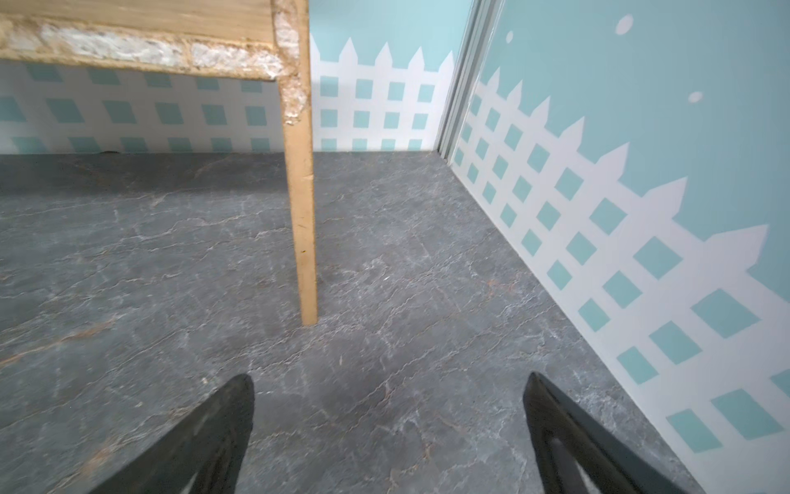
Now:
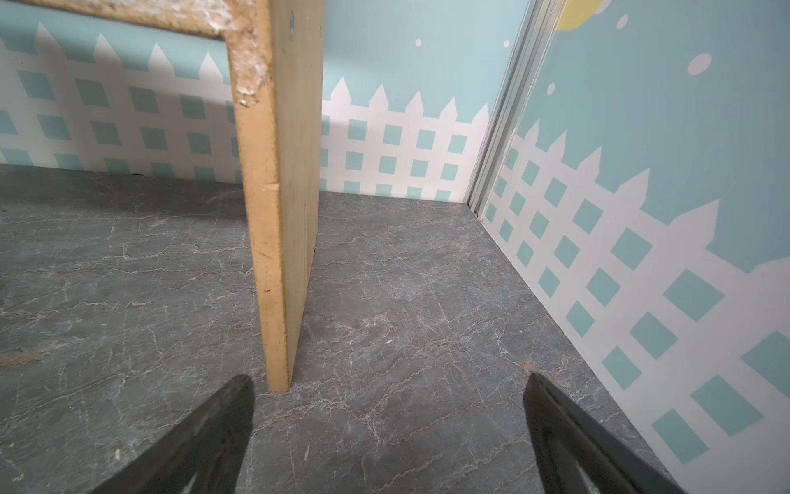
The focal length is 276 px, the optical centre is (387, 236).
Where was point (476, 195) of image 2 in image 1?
[445, 141]
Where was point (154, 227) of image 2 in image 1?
[155, 206]
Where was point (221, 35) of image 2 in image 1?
[275, 79]
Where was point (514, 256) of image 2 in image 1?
[480, 195]
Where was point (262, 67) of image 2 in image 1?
[303, 97]
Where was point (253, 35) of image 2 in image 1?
[297, 77]
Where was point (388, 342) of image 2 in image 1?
[385, 279]
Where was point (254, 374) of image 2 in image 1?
[288, 315]
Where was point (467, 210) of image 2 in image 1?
[438, 157]
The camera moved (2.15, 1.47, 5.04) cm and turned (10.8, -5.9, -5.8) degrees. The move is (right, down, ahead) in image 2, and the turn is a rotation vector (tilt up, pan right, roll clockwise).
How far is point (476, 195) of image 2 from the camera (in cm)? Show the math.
Match in image 1: (445, 141)
Lens distortion: small
With the camera's turn undone = (445, 141) rotated by (-10.8, 5.9, 5.8) degrees = (479, 202)
Shift in y = 202 − 195 = 7 px, too small to triangulate
Estimated depth ≈ 52.7 cm
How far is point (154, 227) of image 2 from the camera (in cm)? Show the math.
Match in image 1: (155, 206)
Lens distortion: small
With the camera's turn undone = (155, 206) rotated by (-10.8, 5.9, 5.8) degrees = (203, 238)
Shift in x = 203 − 154 = 49 px
Pixels from centre = 203 − 387 = -184 px
Depth = (focal length × move right − pixels from centre × move ahead) ÷ shift = (276 × 2.15 − (-184) × 5.04) ÷ 49 = (593.4 − (-927.36)) ÷ 49 = 1520.76 ÷ 49 = 31.0 cm
